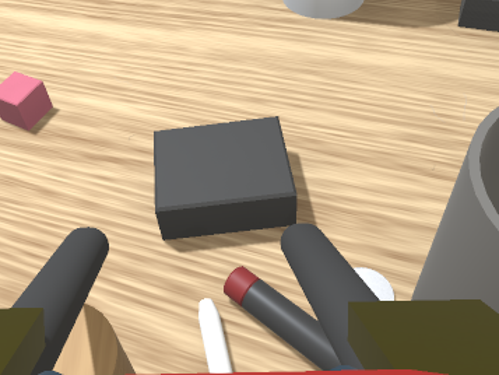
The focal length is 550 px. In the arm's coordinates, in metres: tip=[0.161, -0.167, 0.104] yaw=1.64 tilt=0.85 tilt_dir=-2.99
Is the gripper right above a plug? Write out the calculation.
Plug: pixel (213, 337)
Going straight down, the gripper lands at: (215, 345)
Offset right in the picture ≈ -0.001 m
Offset up in the picture ≈ 0.003 m
Picture right, in the arm's axes = (cos(yaw), sin(yaw)) = (cos(1.64), sin(1.64)) = (-0.069, 0.998)
Picture up, in the arm's axes = (-sin(yaw), cos(yaw)) = (-0.998, -0.069)
Move = offset right * picture right + offset up * picture up = -0.001 * (-0.069, 0.998) + 0.003 * (-0.998, -0.069) = (-0.003, -0.001) m
Target = tip + move = (0.161, -0.167) + (-0.003, -0.001) = (0.158, -0.168) m
Distance to move = sqrt((-0.003)^2 + (-0.001)^2) = 0.003 m
Lined up (within 0.02 m)? 0.003 < 0.02, so yes
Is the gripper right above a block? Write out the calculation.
Block: pixel (222, 179)
Going straight down, the gripper lands at: (215, 345)
Offset right in the picture ≈ 0.008 m
Offset up in the picture ≈ 0.072 m
Picture right, in the arm's axes = (cos(yaw), sin(yaw)) = (cos(1.64), sin(1.64)) = (-0.069, 0.998)
Picture up, in the arm's axes = (-sin(yaw), cos(yaw)) = (-0.998, -0.069)
Move = offset right * picture right + offset up * picture up = 0.008 * (-0.069, 0.998) + 0.072 * (-0.998, -0.069) = (-0.072, 0.003) m
Target = tip + move = (0.161, -0.167) + (-0.072, 0.003) = (0.089, -0.164) m
Distance to move = sqrt((-0.072)^2 + 0.003^2) = 0.072 m
Lined up (within 0.02 m)? 0.072 >= 0.02, so no
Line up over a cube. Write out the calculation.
Cube: pixel (21, 101)
Going straight down, the gripper lands at: (215, 345)
Offset right in the picture ≈ -0.107 m
Offset up in the picture ≈ 0.145 m
Picture right, in the arm's axes = (cos(yaw), sin(yaw)) = (cos(1.64), sin(1.64)) = (-0.069, 0.998)
Picture up, in the arm's axes = (-sin(yaw), cos(yaw)) = (-0.998, -0.069)
Move = offset right * picture right + offset up * picture up = -0.107 * (-0.069, 0.998) + 0.145 * (-0.998, -0.069) = (-0.137, -0.117) m
Target = tip + move = (0.161, -0.167) + (-0.137, -0.117) = (0.024, -0.284) m
Distance to move = sqrt((-0.137)^2 + (-0.117)^2) = 0.180 m
Lined up before moving (within 0.02 m)? 0.180 >= 0.02, so no
